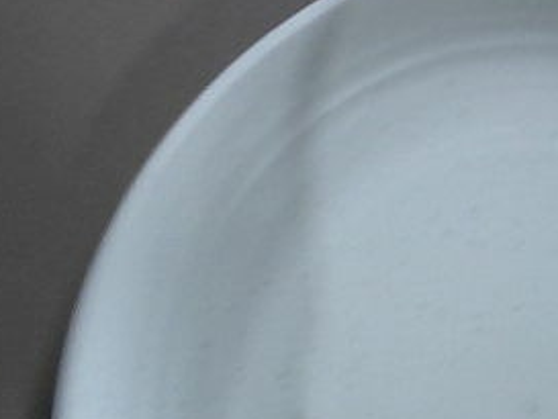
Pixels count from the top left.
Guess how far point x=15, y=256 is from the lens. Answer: About 22.0cm.
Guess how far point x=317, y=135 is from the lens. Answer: About 21.3cm.
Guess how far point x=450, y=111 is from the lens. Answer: About 21.7cm.
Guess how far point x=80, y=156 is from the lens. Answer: About 22.0cm.
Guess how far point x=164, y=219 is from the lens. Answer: About 20.1cm.
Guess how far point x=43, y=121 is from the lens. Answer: About 22.0cm.
